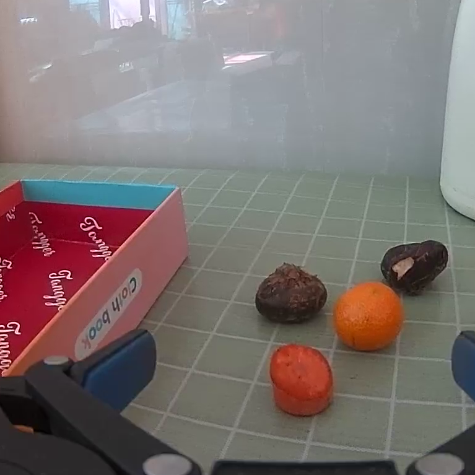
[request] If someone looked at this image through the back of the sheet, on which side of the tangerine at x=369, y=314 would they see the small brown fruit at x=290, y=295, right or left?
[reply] Right.
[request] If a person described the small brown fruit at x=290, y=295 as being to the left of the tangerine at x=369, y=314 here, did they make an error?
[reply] No.
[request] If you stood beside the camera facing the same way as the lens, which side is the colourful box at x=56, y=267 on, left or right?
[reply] Left.
